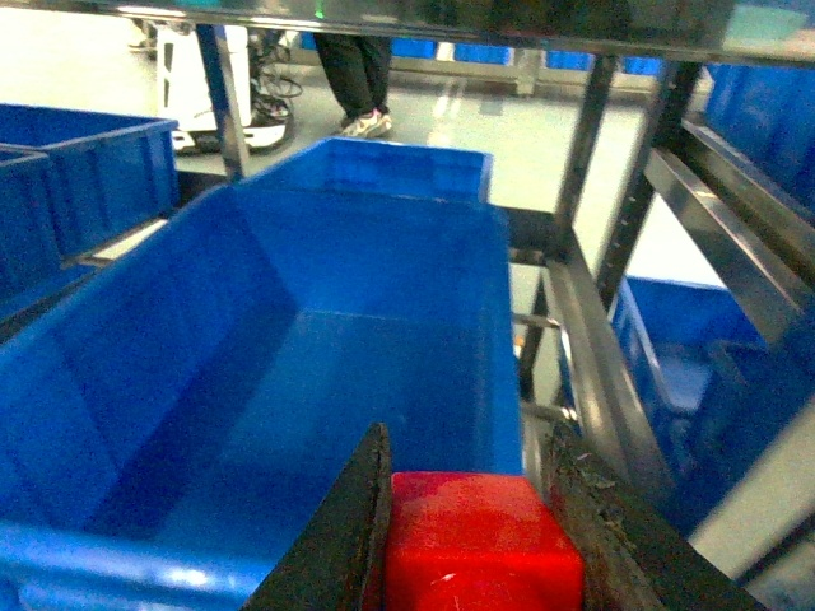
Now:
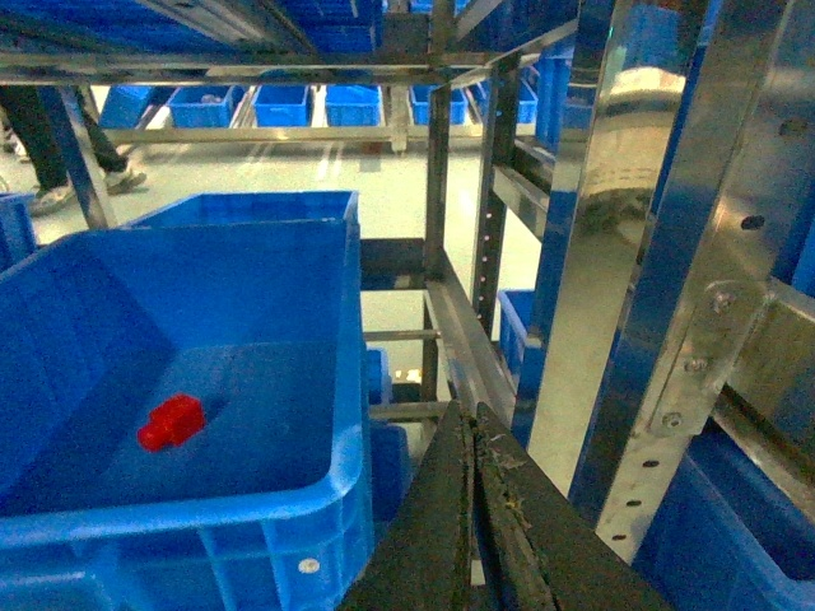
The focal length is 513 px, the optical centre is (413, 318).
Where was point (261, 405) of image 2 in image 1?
[379, 388]
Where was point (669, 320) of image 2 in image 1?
out of view
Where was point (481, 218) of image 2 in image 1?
[624, 201]
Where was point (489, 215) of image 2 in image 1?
[633, 199]
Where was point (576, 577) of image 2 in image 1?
on the gripper
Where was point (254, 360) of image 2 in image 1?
[373, 335]
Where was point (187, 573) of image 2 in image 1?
out of view
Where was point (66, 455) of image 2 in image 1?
[197, 408]
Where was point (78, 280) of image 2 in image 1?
[219, 235]
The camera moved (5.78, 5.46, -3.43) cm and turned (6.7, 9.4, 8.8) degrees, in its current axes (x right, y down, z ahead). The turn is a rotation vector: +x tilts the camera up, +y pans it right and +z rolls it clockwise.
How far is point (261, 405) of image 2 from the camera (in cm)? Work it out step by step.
Match in image 1: (379, 388)
Lens distortion: small
With the camera's turn undone = (379, 388) rotated by (-6.7, -9.4, -8.8) degrees = (308, 464)
Disparity in y = 464 − 405 = 59 px
Pixels from centre = 464 − 318 = 146 px
Depth = (focal length × move down − pixels from centre × move ahead) ÷ disparity = (513 × 5.46 − 146 × (-3.43)) ÷ 59 = (2800.98 − (-500.78)) ÷ 59 = 3301.76 ÷ 59 = 56.0 cm
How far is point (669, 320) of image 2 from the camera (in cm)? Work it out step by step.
Match in image 1: out of view, so can't triangulate
Depth by eye ≈ 31.5 cm
